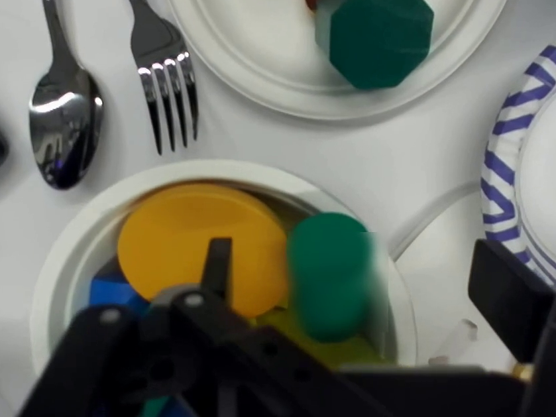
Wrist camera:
Need the farther of the white bowl near column 230, row 168 and the pale round plate near column 243, row 63 from the camera. Answer in a sentence. The pale round plate is the farther one.
In this picture, how far from the camera is the green rounded block near column 331, row 269 in centimetres? Tell me briefly. About 16.0 centimetres from the camera.
Estimate the camera's range to the spoon near column 65, row 111. Use centimetres. Tell me briefly. Somewhere near 21.2 centimetres.
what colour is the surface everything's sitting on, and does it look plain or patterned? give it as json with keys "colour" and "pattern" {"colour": "white", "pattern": "plain"}
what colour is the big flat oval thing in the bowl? it's a yellowy orange.
Can you estimate how far the green rounded block near column 331, row 269 is from the white bowl near column 230, row 168 in centimetres? Tell me briefly. About 5.3 centimetres.
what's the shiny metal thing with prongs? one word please fork
